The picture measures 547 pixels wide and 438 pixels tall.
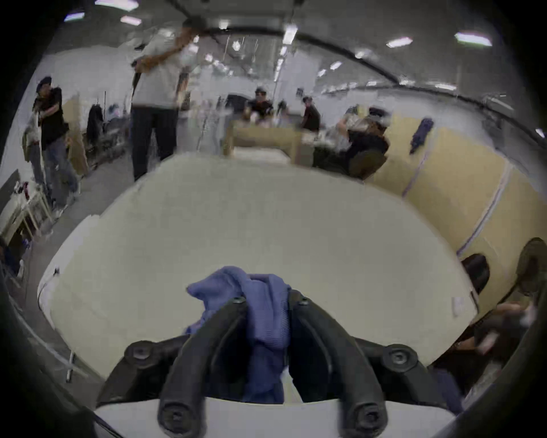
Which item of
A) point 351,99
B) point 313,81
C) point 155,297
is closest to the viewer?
point 155,297

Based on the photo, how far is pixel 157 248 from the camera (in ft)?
1.266

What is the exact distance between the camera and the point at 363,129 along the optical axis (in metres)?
1.327

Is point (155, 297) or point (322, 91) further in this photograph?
point (322, 91)

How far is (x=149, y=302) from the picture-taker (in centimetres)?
27.1

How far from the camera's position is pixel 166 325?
0.248 metres

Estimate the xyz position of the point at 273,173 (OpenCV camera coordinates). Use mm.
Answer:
(-3, -263, 900)

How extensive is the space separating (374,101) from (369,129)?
2067 mm

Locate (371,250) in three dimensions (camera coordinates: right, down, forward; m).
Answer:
(0.379, 0.119, 0.545)

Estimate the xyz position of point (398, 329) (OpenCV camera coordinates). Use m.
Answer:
(0.363, 0.317, 0.305)

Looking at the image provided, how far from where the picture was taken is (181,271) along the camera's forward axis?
14.11 inches

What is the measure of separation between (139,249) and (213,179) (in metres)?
0.473

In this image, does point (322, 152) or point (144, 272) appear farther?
point (322, 152)

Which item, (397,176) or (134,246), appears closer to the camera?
(134,246)

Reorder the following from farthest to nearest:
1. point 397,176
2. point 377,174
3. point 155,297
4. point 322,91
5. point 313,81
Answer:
point 322,91, point 313,81, point 377,174, point 397,176, point 155,297

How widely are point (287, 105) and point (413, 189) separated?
18.439 feet

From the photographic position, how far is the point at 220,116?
1.285 metres

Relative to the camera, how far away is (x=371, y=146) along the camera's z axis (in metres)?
1.303

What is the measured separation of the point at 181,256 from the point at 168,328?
196 mm

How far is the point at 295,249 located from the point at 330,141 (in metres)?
1.899

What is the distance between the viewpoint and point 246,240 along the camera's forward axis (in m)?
0.483

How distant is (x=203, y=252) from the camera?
41.8cm

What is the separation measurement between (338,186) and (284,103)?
5115 millimetres
